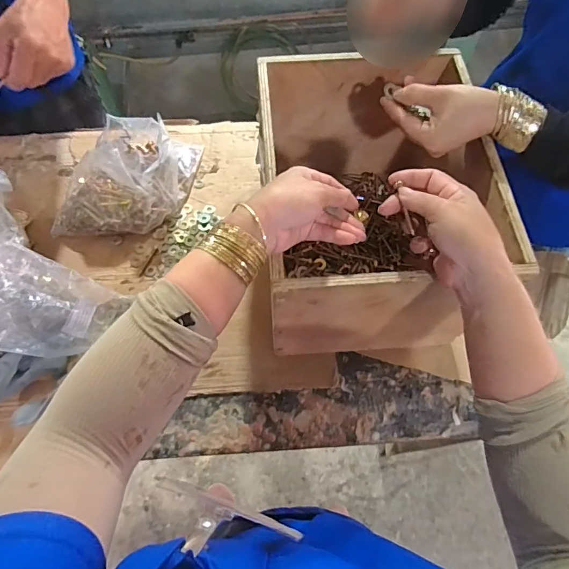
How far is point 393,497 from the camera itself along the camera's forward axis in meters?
1.271

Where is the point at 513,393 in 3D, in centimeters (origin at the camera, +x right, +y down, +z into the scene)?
(17.3, 8.3, 31.5)

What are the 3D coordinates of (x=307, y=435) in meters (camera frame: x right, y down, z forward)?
(0.031, 0.206, 0.568)

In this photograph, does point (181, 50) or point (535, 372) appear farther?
point (181, 50)

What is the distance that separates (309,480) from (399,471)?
0.277m

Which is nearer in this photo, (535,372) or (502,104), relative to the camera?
(535,372)

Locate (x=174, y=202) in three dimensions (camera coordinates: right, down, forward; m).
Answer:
(-0.178, -0.133, 0.675)

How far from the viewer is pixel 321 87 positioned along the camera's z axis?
56.8 cm

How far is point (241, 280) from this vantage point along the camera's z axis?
1.098ft

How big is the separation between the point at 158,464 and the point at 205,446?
847 millimetres

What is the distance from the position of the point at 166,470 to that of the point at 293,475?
1.286 feet

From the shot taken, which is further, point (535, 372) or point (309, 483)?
point (309, 483)

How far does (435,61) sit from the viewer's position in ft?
1.803

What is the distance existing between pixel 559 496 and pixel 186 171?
26.54 inches

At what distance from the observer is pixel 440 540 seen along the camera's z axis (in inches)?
47.46

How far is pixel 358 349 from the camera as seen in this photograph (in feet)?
1.979

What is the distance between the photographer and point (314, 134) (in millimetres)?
648

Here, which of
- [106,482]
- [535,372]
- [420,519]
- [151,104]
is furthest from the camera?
[151,104]

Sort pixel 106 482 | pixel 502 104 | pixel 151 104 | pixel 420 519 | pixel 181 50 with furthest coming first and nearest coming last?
1. pixel 151 104
2. pixel 181 50
3. pixel 420 519
4. pixel 502 104
5. pixel 106 482

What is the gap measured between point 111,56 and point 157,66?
0.653 ft

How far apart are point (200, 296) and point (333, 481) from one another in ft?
3.760

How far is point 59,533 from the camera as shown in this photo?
216 millimetres

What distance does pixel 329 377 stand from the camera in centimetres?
59.8
